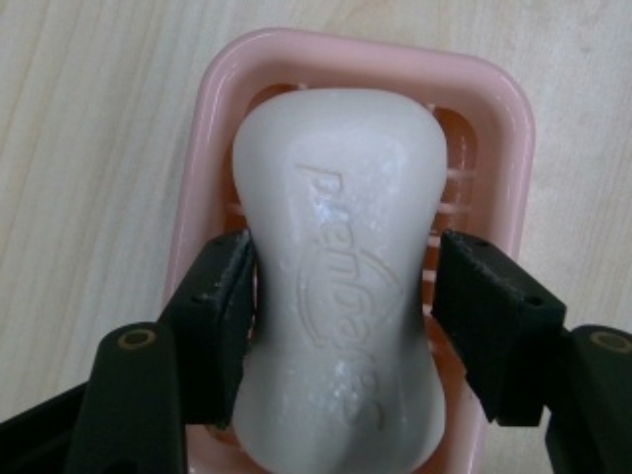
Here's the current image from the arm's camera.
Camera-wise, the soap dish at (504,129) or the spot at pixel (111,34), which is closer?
soap dish at (504,129)
